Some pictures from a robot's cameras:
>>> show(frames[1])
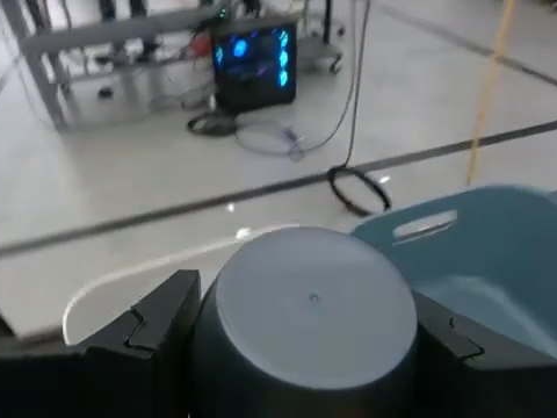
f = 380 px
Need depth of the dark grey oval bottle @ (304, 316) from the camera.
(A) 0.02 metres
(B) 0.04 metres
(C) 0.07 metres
C

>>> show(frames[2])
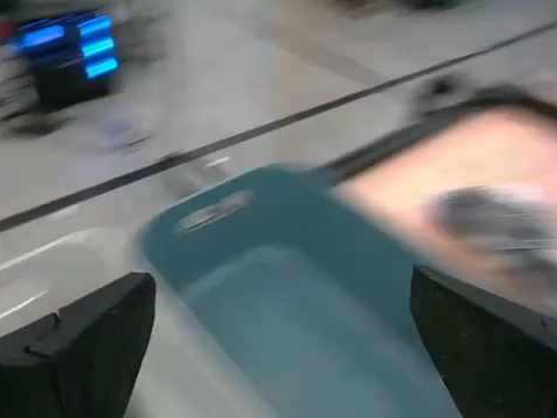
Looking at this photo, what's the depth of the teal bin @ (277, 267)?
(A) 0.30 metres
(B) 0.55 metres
A

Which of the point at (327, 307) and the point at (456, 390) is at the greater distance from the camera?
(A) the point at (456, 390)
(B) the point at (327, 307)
B

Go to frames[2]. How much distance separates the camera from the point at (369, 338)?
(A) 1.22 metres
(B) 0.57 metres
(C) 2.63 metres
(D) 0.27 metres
D

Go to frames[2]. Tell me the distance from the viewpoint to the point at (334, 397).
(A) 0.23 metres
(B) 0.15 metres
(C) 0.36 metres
A

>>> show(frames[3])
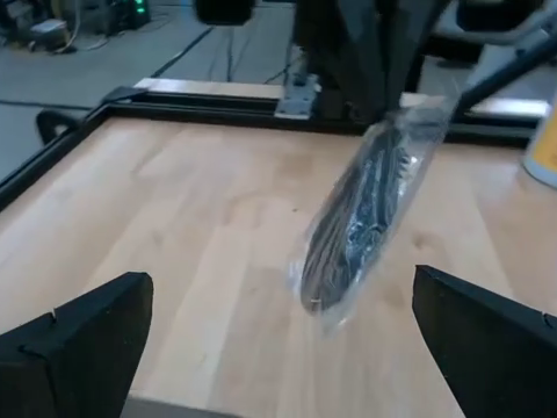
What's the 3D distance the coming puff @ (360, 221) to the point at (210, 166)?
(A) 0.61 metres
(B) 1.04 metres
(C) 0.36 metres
C

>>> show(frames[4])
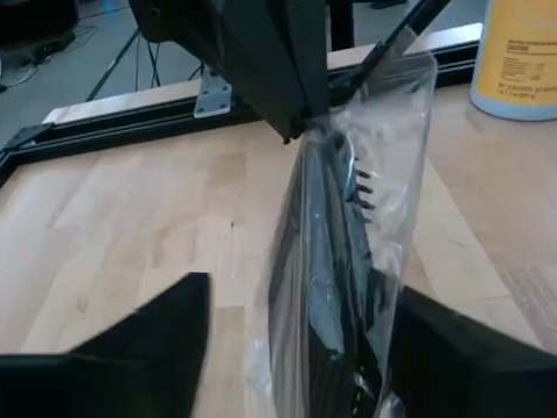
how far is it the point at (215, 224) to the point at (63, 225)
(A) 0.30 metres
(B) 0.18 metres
B

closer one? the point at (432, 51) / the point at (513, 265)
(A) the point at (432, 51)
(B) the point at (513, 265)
B

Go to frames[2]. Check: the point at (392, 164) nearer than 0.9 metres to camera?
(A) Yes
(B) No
A

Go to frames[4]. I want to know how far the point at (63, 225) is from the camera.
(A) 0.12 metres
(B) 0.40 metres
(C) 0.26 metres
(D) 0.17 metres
B

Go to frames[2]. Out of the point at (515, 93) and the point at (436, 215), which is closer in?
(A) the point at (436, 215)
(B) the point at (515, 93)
A

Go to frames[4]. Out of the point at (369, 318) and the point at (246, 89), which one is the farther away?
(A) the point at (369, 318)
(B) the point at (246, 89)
B

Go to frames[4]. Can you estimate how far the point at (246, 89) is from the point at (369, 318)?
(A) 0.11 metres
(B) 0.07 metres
B

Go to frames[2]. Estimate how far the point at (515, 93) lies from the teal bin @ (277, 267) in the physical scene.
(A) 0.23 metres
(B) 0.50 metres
B

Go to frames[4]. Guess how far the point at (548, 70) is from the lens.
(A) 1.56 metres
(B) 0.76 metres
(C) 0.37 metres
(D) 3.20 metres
C

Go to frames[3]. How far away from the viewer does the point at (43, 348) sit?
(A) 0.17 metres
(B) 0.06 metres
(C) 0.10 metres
B

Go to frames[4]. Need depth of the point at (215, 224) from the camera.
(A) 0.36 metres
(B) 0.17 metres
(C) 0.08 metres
A

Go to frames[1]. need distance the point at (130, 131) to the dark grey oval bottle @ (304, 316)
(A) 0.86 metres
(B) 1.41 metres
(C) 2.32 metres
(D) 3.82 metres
C

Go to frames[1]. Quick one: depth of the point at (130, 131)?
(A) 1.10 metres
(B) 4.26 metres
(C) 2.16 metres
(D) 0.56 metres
C

